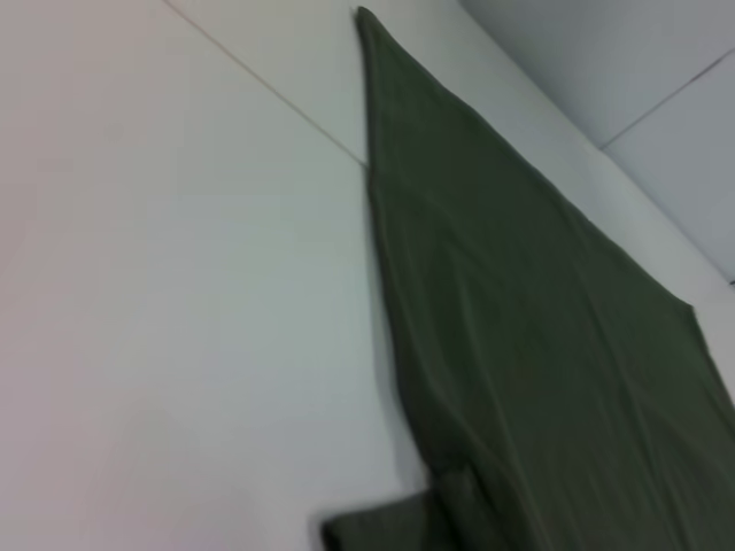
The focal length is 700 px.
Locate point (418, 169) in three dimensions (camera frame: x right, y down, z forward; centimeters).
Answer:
(3.9, -7.3, 46.2)

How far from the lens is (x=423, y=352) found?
0.32 metres

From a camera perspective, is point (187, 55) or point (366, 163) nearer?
point (187, 55)

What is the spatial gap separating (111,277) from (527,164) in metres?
0.51

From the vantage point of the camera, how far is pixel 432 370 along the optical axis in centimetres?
31.8

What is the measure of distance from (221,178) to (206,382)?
10.5cm

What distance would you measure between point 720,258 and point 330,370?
43.17 inches

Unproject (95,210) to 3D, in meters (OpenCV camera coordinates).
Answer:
(-0.087, -0.023, 0.232)

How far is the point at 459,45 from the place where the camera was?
0.75 metres

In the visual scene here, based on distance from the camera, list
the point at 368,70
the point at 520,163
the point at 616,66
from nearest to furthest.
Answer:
the point at 368,70 < the point at 520,163 < the point at 616,66

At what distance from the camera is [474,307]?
40.1 cm

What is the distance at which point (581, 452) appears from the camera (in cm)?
39.5

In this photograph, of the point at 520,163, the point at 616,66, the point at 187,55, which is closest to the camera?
the point at 187,55

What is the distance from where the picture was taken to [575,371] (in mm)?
459

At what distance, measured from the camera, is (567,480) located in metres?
0.36

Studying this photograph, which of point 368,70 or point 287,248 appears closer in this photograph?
point 287,248

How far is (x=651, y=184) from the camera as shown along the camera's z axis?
3.549ft

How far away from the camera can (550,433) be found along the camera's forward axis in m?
0.38

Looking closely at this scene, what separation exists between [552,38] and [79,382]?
0.88 m

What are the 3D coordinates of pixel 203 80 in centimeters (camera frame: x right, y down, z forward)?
(-7.4, -9.5, 33.3)

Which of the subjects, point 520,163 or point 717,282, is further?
point 717,282

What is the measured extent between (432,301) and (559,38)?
2.280 ft

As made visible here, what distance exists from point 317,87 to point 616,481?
0.954 feet
